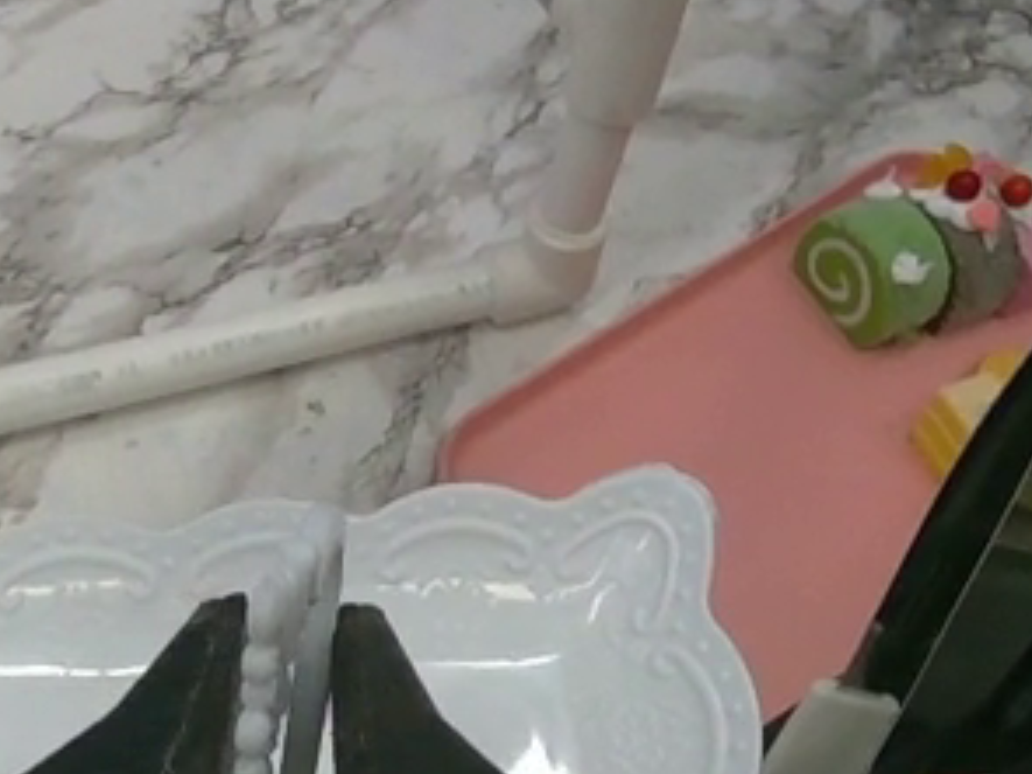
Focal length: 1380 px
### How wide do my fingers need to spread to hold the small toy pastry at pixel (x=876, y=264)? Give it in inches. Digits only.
2.2

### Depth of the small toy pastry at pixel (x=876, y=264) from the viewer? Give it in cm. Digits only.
54.8

